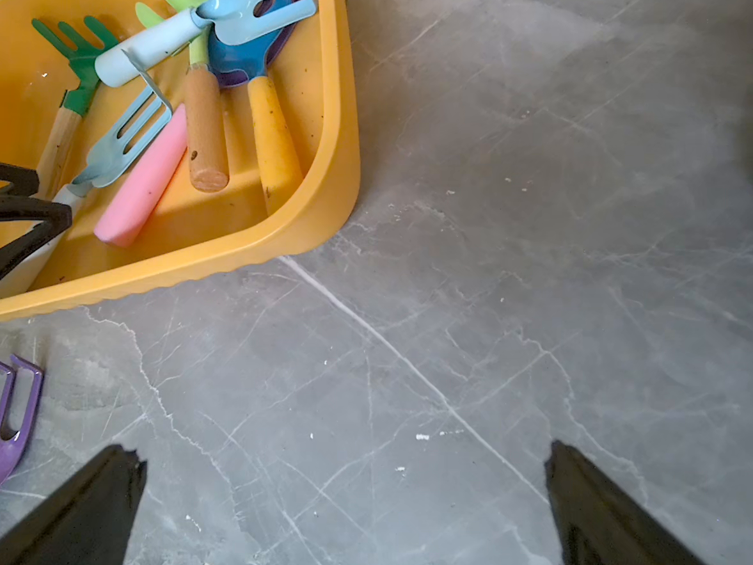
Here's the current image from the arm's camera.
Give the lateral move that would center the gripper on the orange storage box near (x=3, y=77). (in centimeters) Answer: 29.0 cm to the left
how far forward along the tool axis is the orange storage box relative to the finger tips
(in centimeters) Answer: 33.0 cm
